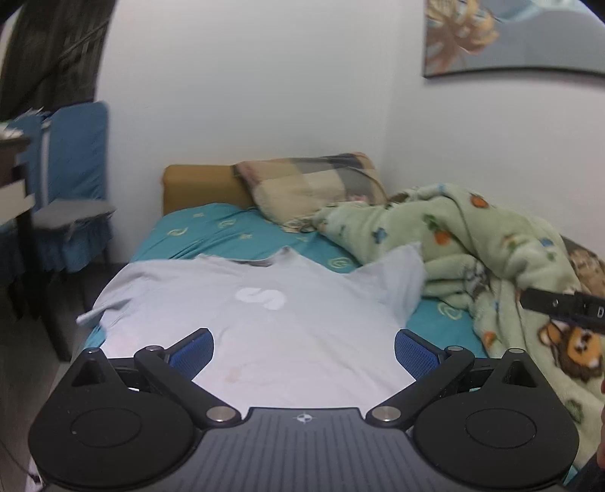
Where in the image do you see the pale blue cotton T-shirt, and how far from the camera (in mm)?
(265, 326), 467 mm

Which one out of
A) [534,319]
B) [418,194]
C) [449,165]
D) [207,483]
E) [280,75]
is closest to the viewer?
[207,483]

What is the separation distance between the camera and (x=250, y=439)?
0.05m

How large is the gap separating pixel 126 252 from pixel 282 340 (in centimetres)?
124.8

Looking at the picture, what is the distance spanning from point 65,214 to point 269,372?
3.424ft

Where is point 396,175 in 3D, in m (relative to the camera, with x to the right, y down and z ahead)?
(0.478, -0.463, 1.367)

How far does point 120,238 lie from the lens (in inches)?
48.72

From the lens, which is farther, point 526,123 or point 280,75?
point 280,75

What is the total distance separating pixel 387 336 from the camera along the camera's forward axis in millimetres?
488

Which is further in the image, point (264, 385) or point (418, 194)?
point (418, 194)

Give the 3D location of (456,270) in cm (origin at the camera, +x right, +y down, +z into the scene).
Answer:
(36.9, 1.6, 61.4)

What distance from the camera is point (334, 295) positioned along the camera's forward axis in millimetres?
603

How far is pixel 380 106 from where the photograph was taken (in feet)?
4.39

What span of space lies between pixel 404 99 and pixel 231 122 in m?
0.89

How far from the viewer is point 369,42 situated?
1.16 m

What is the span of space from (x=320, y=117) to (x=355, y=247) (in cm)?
84.6

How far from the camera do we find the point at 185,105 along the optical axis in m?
1.08

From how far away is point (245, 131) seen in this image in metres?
1.22
